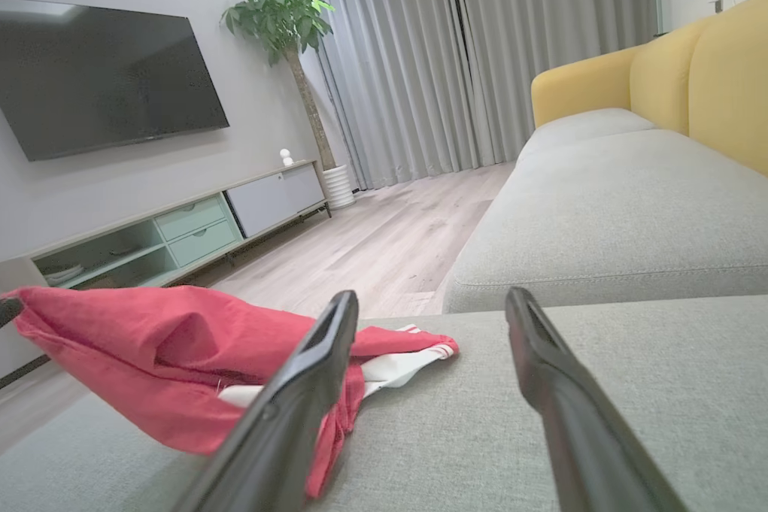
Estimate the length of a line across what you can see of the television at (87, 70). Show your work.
Physical span ~ 74.8 cm
Edge pixels: (76, 5), (102, 148)
Apparent span = sqrt((102 - 76)**2 + (148 - 5)**2) = 145 px
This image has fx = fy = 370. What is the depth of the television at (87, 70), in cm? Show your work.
Distance from the camera = focal length * physical span / apparent span = 370 * 74.8 / 145 = 190.9 cm
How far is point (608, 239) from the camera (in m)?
0.53
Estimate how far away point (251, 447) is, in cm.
6.4
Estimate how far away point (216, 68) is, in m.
2.61
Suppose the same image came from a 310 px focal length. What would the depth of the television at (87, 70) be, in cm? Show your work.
Distance from the camera = focal length * physical span / apparent span = 310 * 74.8 / 145 = 159.9 cm
